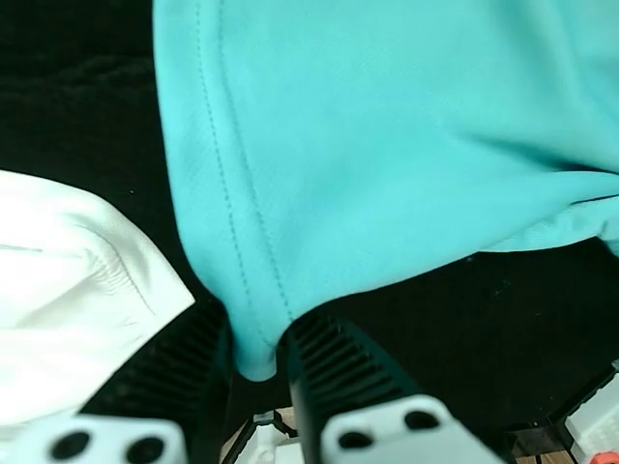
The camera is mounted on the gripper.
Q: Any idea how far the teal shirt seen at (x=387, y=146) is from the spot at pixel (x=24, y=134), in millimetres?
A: Straight line: 137 mm.
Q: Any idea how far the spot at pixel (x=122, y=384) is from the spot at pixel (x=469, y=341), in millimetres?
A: Straight line: 206 mm.
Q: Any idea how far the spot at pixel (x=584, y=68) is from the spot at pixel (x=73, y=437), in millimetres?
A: Straight line: 190 mm.
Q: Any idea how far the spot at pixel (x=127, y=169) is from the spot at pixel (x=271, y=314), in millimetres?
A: Straight line: 95 mm.
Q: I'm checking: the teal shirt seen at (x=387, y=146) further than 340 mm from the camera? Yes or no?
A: no
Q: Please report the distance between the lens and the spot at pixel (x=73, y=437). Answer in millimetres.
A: 72 mm from the camera.
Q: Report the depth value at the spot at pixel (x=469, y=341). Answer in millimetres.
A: That's 246 mm.
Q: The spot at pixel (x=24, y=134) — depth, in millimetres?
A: The camera is 167 mm from the spot at pixel (x=24, y=134).
